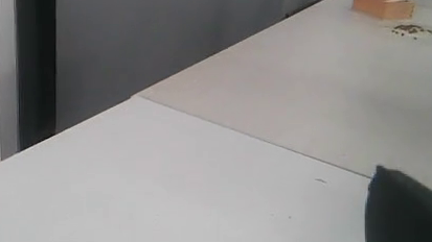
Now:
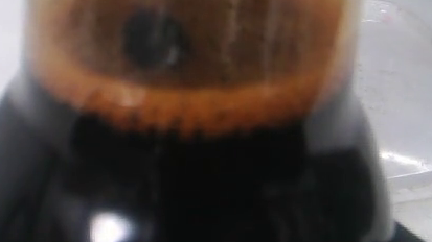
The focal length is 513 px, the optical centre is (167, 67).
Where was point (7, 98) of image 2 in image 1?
out of view
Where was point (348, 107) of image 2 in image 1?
out of view
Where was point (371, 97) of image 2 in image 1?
out of view
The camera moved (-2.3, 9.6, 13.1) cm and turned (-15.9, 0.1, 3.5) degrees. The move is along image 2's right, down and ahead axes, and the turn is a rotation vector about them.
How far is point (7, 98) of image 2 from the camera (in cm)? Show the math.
In image 1: out of view, so can't triangulate
Depth ≈ 35.0 cm
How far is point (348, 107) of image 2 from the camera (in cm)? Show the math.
In image 1: out of view, so can't triangulate
Depth ≈ 32.7 cm
